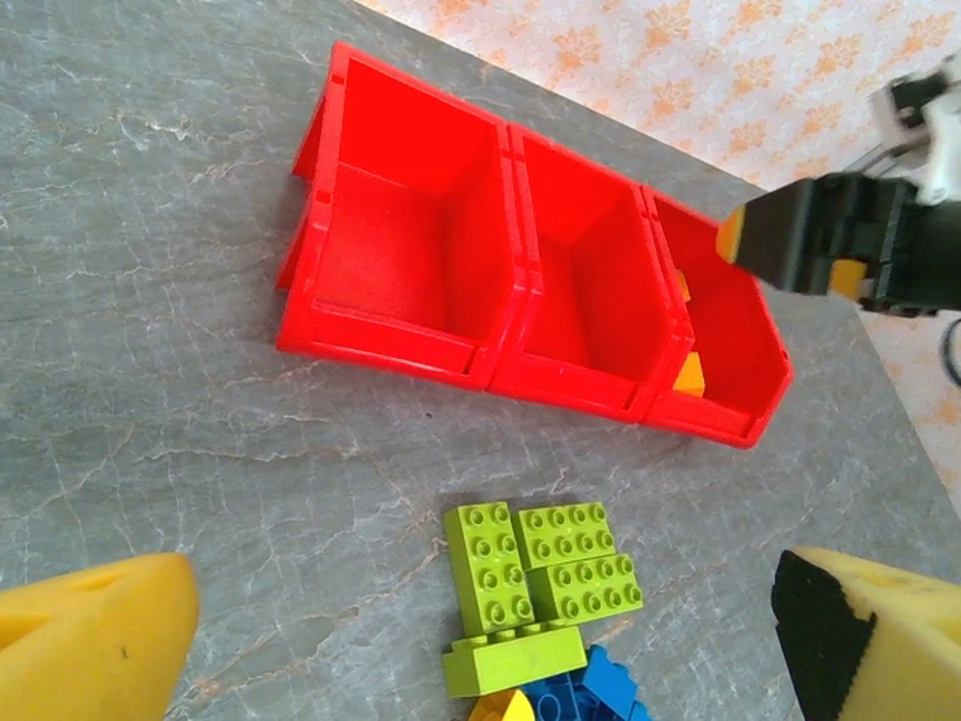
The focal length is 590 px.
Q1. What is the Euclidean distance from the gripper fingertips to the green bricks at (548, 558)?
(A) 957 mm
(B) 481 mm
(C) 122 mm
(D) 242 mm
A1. (D)

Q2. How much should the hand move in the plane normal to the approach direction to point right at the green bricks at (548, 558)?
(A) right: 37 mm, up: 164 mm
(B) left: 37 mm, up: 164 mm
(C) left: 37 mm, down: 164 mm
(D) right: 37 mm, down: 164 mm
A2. (D)

